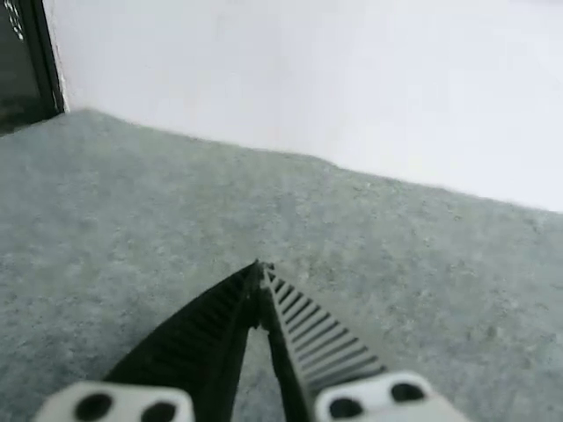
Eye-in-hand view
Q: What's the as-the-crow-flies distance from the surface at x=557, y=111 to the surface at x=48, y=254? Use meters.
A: Approx. 0.45 meters.
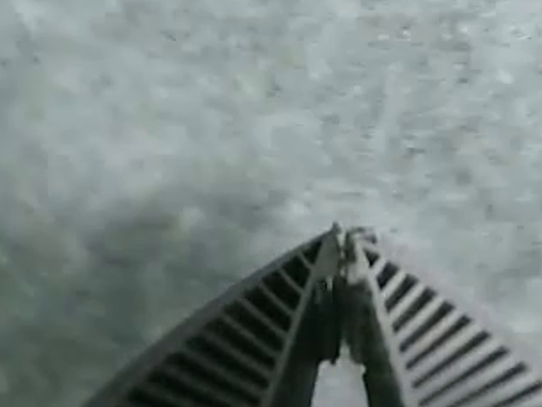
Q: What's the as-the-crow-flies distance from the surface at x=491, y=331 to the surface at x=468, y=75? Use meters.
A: Approx. 0.09 meters.
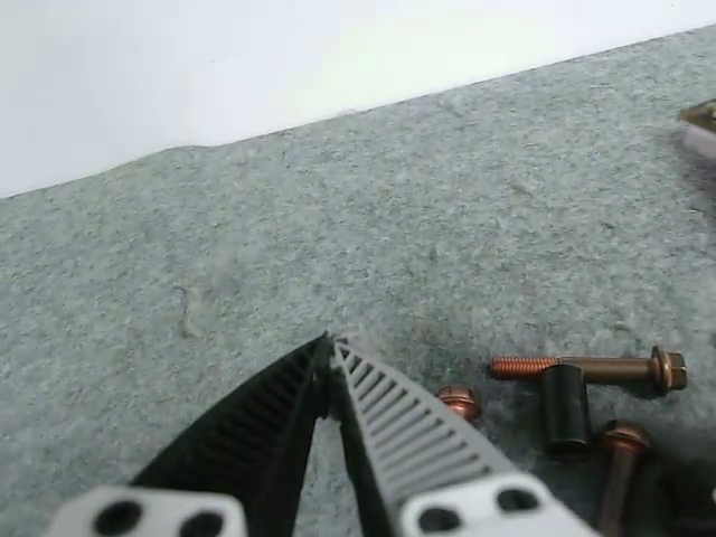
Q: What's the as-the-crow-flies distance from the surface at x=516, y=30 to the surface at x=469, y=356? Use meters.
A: Approx. 0.30 meters.
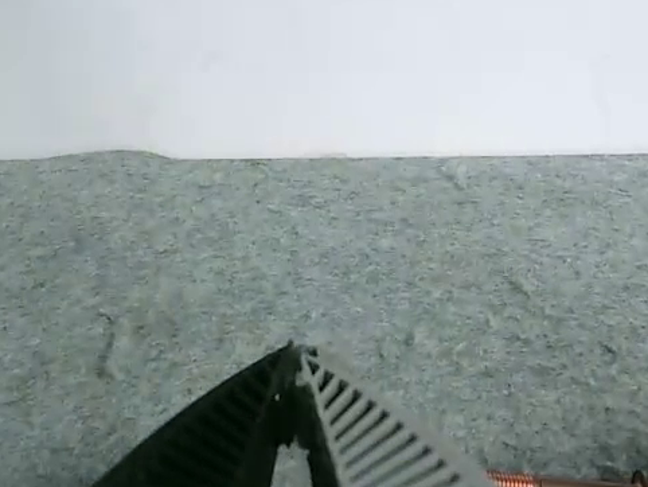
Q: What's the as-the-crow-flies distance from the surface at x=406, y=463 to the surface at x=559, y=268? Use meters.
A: Approx. 0.28 meters.
